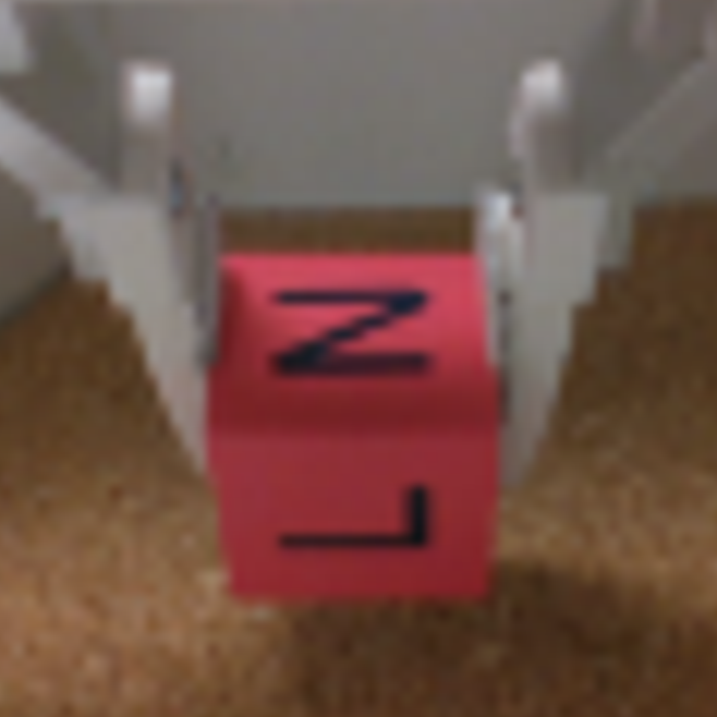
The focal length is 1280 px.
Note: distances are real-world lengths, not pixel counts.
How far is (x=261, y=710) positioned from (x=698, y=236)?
25.8cm

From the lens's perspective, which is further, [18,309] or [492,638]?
[18,309]

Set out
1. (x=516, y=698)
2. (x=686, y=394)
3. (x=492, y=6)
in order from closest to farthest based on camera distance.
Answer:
(x=516, y=698) < (x=686, y=394) < (x=492, y=6)

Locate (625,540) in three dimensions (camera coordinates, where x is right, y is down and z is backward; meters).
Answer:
(0.047, 0.032, -0.221)

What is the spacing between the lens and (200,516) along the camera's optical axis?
0.241m

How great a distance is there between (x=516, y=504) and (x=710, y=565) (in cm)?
4.0

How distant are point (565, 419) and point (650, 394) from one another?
0.90 inches

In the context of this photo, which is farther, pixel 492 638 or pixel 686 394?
pixel 686 394

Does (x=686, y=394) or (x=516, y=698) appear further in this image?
(x=686, y=394)

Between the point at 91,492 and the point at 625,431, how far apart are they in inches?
4.31

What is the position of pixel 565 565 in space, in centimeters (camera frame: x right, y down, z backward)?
(3.5, 3.5, -21.5)

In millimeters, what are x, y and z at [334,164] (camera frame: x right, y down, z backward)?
(-9, -70, -464)

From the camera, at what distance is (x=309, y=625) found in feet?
0.670

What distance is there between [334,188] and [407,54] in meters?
0.054

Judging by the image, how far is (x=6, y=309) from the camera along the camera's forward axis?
355mm

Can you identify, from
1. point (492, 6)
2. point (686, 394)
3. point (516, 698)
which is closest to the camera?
point (516, 698)

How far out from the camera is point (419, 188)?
46.3 centimetres

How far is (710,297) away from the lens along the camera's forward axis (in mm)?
342

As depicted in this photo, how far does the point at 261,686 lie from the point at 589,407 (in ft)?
0.377

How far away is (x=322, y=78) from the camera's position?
0.454 meters

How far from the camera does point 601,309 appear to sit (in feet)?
1.108

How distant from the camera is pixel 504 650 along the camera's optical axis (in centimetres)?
19.4

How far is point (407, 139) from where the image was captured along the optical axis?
0.459 metres
